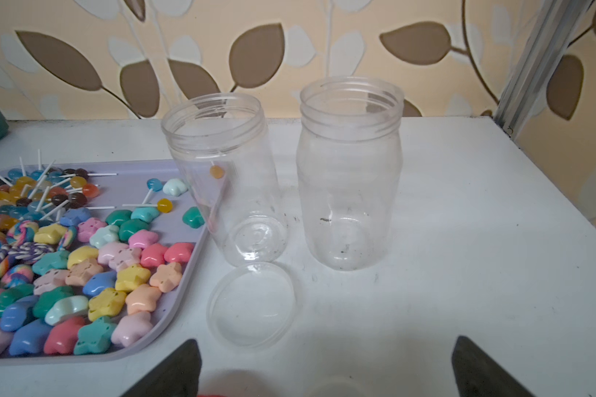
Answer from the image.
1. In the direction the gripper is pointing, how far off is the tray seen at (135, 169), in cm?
Around 25.5 centimeters.
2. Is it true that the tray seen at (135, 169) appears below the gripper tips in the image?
No.
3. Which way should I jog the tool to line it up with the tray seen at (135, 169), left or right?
Left.
